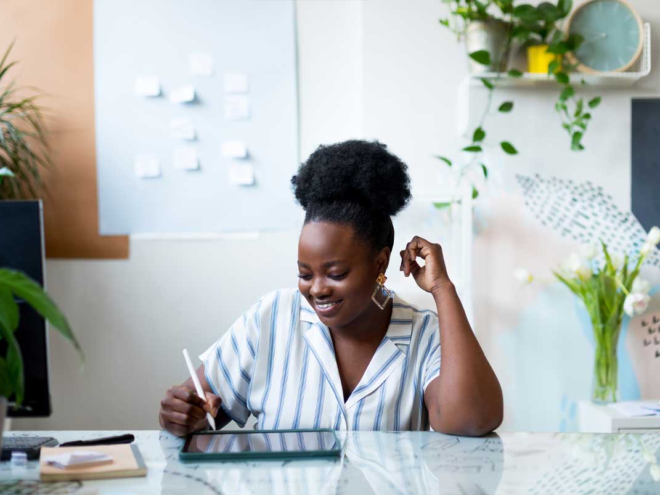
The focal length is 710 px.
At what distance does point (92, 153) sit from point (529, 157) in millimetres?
1707

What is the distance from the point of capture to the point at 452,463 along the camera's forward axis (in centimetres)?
107

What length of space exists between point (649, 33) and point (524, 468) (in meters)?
2.09

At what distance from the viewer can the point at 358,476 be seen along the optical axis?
0.99m

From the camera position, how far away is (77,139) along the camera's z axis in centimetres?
284

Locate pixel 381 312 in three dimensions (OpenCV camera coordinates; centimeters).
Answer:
(11, 14, 152)

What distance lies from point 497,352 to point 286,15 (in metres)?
1.55

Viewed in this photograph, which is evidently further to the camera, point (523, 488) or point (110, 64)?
point (110, 64)

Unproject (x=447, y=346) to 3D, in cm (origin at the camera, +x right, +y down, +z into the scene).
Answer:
(23, 19, 137)

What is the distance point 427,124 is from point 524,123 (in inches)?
14.1

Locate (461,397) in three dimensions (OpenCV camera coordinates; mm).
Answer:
(239, 272, 1283)

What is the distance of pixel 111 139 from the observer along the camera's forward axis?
111 inches

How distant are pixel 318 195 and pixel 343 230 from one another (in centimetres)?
11

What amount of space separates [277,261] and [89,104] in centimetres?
98

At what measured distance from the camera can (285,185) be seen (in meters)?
2.84

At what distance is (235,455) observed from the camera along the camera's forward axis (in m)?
1.08

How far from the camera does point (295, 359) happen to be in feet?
4.79

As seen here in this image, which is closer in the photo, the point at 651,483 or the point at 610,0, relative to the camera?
the point at 651,483

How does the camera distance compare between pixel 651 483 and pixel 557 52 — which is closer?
pixel 651 483

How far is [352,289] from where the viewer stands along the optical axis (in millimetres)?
1405

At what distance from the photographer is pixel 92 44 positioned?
2.82 metres
